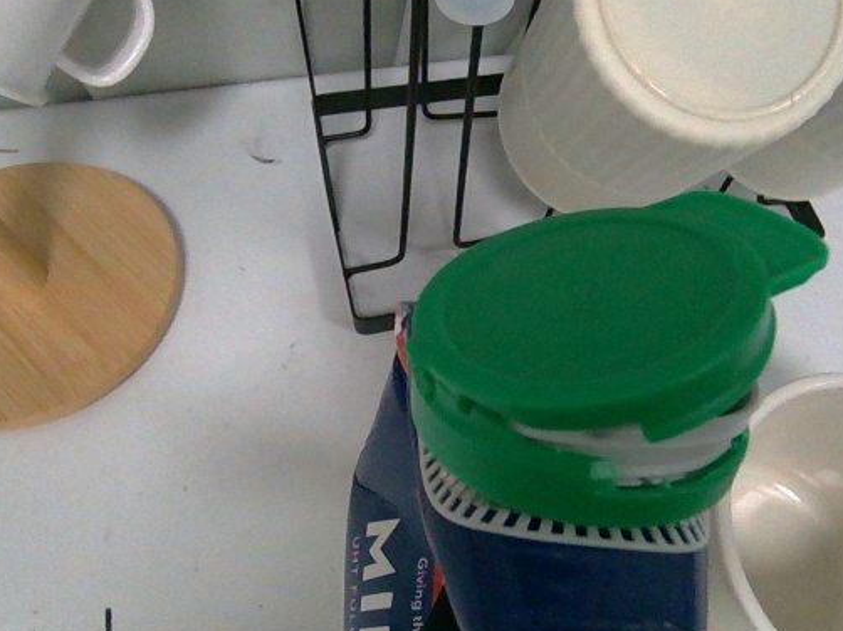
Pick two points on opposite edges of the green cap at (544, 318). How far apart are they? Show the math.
Actual size ≈ 3.3 cm
Opposite edges: (438, 274), (738, 400)
Size in pixels = √((738 − 438)² + (400 − 274)²) = 325 px
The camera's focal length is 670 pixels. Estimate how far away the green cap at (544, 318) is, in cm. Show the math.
Depth = focal length × actual size / size in pixels = 670 × 3.3 / 325 = 6.8 cm
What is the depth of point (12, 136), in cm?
32.0
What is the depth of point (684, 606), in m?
0.058
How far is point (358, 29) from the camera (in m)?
0.321
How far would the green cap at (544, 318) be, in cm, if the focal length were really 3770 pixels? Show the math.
Depth = focal length × actual size / size in pixels = 3770 × 3.3 / 325 = 38.3 cm
